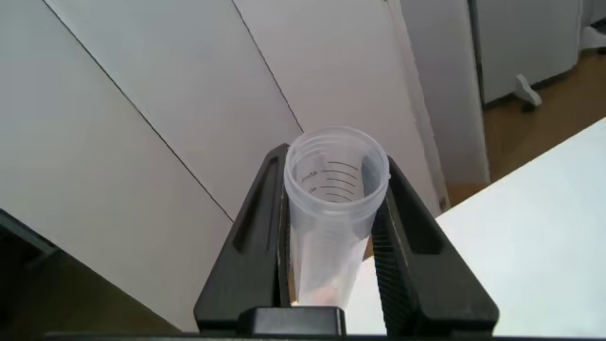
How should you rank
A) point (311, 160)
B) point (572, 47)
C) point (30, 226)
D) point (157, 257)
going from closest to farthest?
point (311, 160), point (30, 226), point (157, 257), point (572, 47)

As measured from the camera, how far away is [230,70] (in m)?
0.913

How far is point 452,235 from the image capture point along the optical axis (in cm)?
35.5

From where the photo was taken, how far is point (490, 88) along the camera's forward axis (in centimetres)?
142.1

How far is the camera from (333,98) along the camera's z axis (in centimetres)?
92.4

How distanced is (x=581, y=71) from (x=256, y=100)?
1.540 m

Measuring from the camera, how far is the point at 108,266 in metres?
0.930

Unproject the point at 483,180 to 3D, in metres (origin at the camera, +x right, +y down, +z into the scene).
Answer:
(0.735, 0.043, 1.203)

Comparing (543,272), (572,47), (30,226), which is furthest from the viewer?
(572,47)

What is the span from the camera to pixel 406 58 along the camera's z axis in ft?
2.487

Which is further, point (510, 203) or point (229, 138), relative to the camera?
point (229, 138)

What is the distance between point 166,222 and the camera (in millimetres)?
1005

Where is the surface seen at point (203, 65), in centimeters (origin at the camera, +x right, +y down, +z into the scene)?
(-27.5, -30.2, 88.8)

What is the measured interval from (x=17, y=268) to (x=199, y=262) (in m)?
2.639

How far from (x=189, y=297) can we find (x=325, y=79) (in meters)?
0.902

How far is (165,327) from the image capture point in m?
1.527

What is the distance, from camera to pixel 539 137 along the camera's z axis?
4.119 ft

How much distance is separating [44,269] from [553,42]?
12.479 feet

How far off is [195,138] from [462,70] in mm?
870

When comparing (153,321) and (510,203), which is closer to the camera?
(510,203)

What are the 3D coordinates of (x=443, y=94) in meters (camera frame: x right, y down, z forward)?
(0.491, -0.253, 1.025)

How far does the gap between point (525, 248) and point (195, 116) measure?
0.872 meters

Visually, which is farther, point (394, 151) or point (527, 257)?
point (394, 151)
